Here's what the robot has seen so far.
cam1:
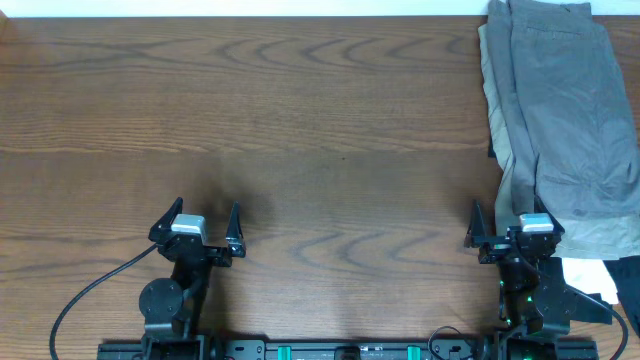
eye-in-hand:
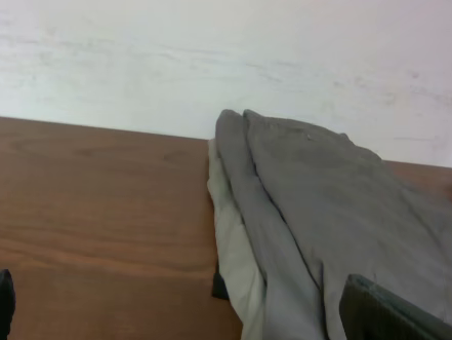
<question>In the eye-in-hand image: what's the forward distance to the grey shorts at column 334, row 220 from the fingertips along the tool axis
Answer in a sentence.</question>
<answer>The axial distance from the jaws to the grey shorts at column 334, row 220 is 0.213 m.</answer>
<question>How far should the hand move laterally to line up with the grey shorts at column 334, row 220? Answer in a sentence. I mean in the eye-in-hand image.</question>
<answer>In the left-right direction, the grey shorts at column 334, row 220 are displaced from the claw by 0.156 m to the right.</answer>
